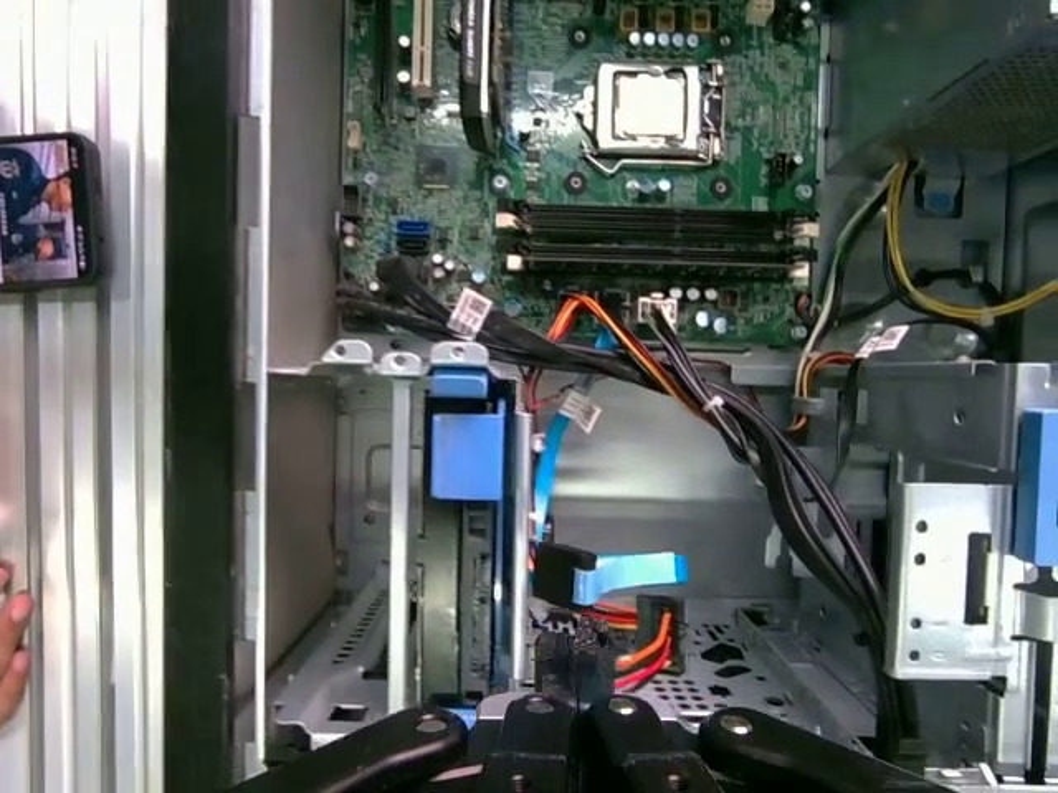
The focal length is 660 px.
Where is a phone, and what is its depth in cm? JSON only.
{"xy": [50, 172], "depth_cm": 33.8}
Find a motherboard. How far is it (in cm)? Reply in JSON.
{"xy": [546, 149], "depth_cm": 33.5}
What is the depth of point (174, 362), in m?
0.182
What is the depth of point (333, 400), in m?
0.348
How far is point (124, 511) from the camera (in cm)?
36.1
